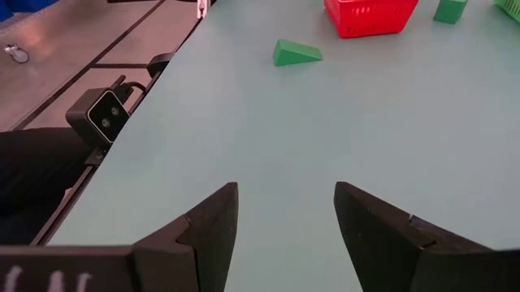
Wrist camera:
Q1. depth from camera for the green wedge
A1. Roughly 337 mm

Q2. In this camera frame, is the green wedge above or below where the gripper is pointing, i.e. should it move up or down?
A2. Up

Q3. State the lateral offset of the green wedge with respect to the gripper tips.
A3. Right: 34 mm

